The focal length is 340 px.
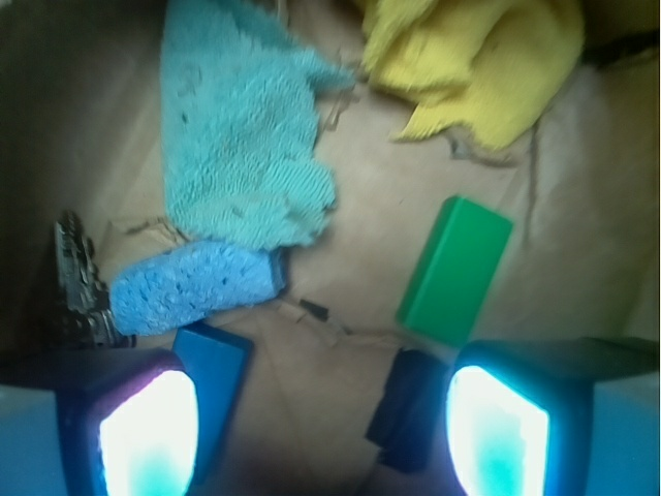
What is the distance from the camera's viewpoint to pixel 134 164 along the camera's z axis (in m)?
0.148

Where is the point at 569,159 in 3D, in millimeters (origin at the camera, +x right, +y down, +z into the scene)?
(114, -42, 144)

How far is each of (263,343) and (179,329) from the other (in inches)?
1.43

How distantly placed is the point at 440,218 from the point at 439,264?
0.073 ft

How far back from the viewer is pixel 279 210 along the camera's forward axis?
0.358 ft

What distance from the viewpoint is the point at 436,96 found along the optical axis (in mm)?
143

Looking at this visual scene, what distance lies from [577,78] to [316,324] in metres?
0.155

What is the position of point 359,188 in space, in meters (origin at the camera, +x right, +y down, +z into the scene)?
(0.021, -0.029, 0.156)

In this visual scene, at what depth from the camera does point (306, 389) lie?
5.92 inches

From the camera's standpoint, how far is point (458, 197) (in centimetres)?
14.4

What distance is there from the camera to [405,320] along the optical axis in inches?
5.69

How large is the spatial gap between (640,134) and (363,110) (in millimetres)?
110

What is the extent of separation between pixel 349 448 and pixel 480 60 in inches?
7.09

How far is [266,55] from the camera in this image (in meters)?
0.133

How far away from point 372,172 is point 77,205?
0.131m

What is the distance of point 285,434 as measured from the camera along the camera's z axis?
15.0 cm

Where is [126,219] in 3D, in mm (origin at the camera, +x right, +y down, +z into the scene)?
(-83, -15, 148)

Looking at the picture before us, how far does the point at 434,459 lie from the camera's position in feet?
0.490
